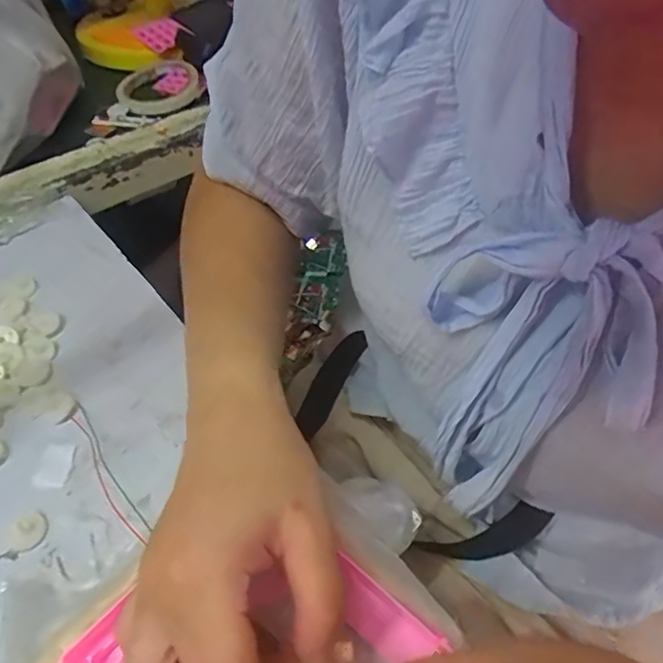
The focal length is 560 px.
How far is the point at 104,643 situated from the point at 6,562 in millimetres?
100

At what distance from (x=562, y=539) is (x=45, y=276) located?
445 mm

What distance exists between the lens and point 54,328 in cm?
43.0

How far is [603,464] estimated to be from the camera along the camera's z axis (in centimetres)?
25.5

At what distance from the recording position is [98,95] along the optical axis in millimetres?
721

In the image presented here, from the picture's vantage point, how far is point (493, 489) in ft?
0.951

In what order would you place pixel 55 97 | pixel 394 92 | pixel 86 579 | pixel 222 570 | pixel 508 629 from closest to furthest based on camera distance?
1. pixel 222 570
2. pixel 394 92
3. pixel 86 579
4. pixel 508 629
5. pixel 55 97

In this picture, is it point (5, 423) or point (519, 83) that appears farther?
point (5, 423)

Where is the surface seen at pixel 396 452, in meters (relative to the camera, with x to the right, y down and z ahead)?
(0.048, 0.091, 0.419)

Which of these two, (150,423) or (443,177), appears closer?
(443,177)

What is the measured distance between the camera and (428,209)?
27.1cm

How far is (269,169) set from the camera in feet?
1.096

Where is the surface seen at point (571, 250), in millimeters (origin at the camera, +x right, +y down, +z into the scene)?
(91, -31, 212)

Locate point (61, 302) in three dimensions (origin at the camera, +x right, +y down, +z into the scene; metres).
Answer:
(-0.215, -0.023, 0.446)

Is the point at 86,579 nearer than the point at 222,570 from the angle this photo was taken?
No

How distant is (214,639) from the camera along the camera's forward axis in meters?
0.195

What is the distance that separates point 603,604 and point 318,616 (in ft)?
0.783

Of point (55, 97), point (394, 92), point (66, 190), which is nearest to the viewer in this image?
point (394, 92)

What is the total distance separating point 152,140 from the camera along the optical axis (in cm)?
57.9

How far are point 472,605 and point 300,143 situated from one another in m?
0.308

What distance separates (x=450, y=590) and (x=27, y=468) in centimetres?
28.5

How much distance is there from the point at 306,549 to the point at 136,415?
0.205 m

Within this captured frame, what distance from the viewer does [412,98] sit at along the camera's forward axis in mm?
236
